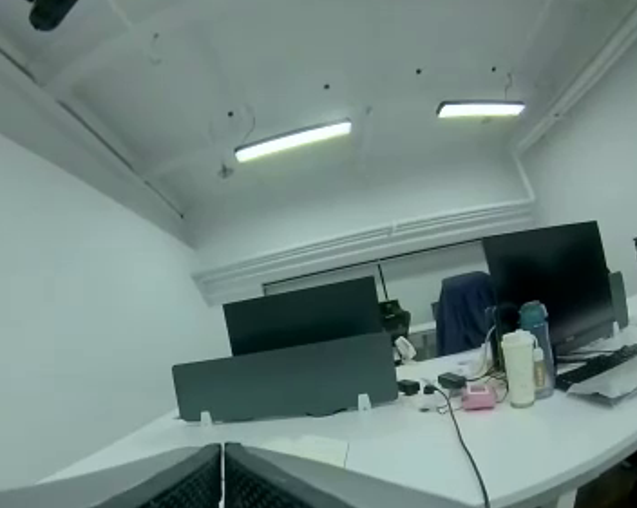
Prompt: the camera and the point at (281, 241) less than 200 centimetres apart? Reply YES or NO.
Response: NO.

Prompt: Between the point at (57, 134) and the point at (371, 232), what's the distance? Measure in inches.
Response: Approximately 141.2 inches.

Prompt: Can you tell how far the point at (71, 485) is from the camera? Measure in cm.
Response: Approximately 3.5 centimetres.

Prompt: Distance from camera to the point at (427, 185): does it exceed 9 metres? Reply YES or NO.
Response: NO.

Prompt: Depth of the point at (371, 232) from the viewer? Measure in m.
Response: Approximately 3.753 metres.

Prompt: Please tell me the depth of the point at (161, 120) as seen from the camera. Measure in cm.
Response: Approximately 255.2 centimetres.

